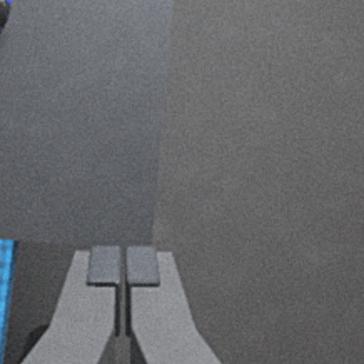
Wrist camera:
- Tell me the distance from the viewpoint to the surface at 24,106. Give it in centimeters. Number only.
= 30.0
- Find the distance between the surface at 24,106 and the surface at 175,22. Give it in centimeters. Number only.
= 74.3
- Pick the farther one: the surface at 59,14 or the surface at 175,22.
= surface at 175,22
